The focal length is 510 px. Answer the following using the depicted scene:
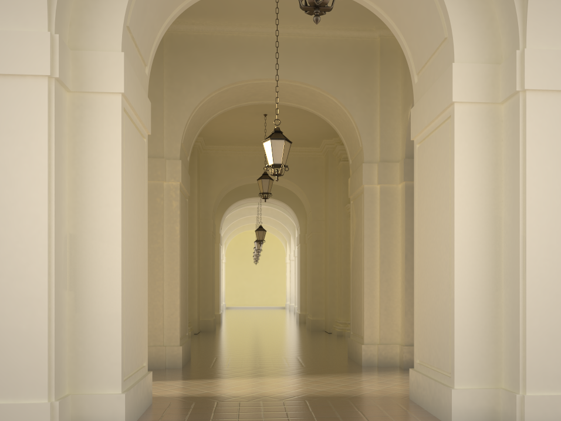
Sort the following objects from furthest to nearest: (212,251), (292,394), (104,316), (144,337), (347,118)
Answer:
(212,251) > (347,118) > (292,394) > (144,337) > (104,316)

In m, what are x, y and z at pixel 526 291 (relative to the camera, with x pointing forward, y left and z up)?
(5.22, -2.54, -0.83)

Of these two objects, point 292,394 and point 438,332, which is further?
point 292,394

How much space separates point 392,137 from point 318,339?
23.7 feet

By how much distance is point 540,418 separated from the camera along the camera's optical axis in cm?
499

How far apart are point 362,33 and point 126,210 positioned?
22.7 feet

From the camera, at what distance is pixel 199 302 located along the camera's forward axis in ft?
59.0

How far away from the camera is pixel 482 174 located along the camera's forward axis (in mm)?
5792

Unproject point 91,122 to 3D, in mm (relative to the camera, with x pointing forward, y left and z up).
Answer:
(5615, 1982, 905)

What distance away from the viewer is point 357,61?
35.1 ft

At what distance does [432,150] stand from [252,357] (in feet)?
21.3

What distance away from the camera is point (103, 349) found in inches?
207

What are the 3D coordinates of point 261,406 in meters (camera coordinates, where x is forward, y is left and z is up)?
(6.37, 0.25, -2.51)

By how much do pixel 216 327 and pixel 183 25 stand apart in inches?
493

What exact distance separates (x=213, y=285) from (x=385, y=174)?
10284 millimetres

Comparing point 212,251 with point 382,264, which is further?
point 212,251

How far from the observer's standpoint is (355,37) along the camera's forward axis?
10.7 meters

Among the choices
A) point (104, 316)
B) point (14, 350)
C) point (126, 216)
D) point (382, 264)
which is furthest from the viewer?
point (382, 264)

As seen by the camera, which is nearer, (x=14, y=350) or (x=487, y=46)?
(x=14, y=350)

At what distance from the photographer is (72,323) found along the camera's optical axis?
528 centimetres

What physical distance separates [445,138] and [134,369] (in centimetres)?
449

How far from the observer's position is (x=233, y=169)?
62.0 ft

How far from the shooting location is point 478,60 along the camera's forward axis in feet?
19.6
